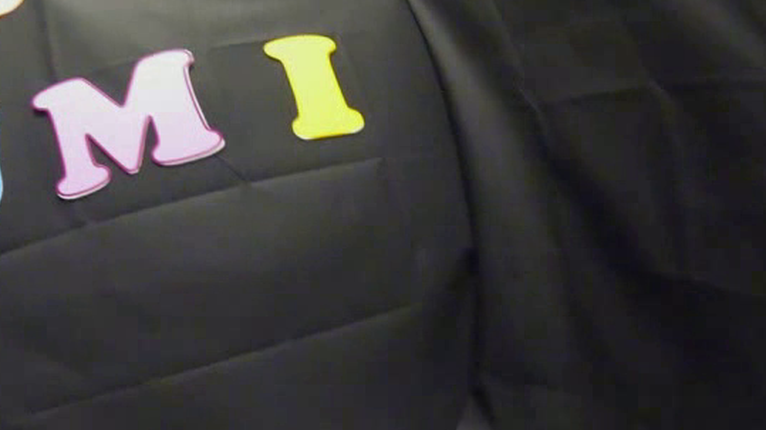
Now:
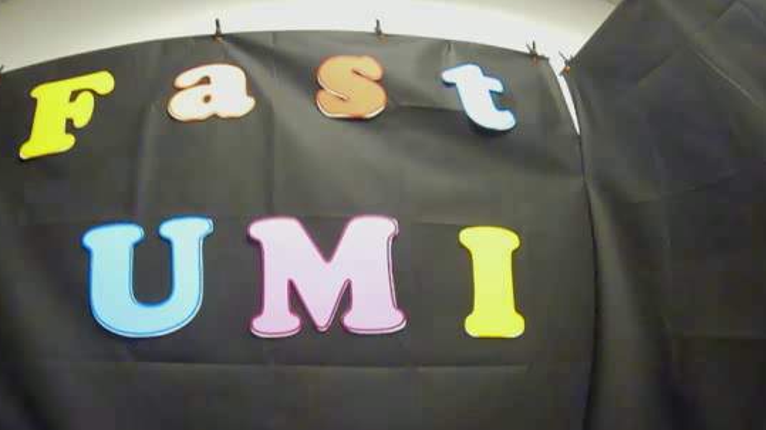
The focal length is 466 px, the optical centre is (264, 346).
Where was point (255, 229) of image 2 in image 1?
[39, 100]
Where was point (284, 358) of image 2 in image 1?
[103, 213]
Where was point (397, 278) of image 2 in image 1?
[202, 101]
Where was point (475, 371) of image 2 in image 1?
[320, 174]
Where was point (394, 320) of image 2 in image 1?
[210, 141]
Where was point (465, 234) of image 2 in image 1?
[271, 47]
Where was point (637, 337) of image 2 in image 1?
[499, 113]
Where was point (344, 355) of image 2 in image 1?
[166, 191]
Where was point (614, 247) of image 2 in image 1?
[447, 34]
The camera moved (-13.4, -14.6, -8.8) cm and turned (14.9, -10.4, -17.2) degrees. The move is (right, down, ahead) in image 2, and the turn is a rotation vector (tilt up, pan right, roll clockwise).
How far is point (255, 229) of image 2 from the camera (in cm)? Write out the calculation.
Match in image 1: (39, 100)
Lens distortion: too large to triangulate
Depth ≈ 105.7 cm
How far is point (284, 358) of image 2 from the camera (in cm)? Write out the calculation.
Match in image 1: (103, 213)
Lens distortion: too large to triangulate
Depth ≈ 99.3 cm
